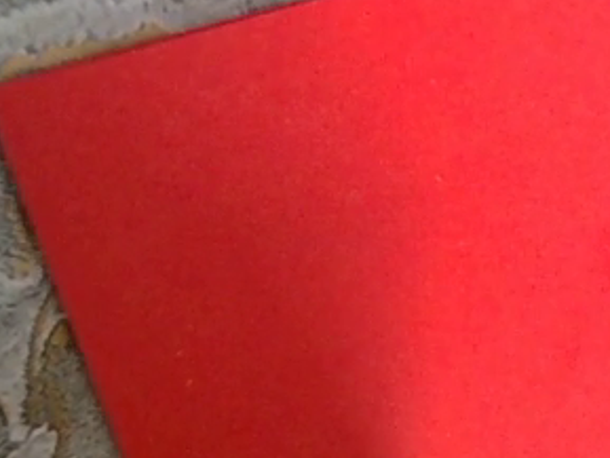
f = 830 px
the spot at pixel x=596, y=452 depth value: 11.5 centimeters
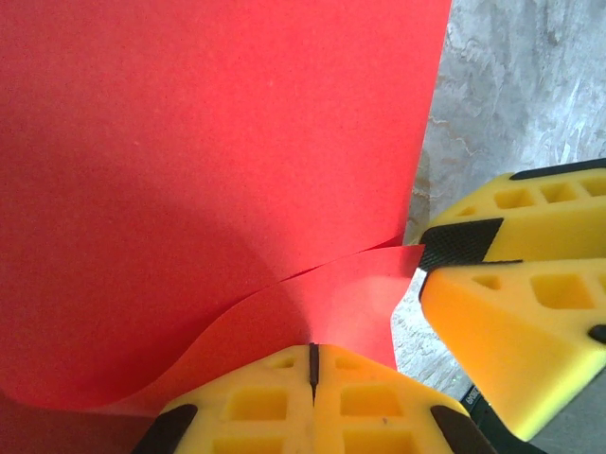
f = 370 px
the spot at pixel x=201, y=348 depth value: 6.7 centimeters
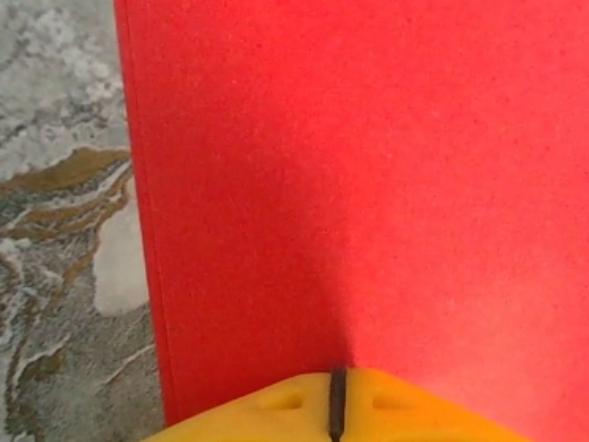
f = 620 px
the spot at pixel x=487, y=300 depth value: 10.2 centimeters
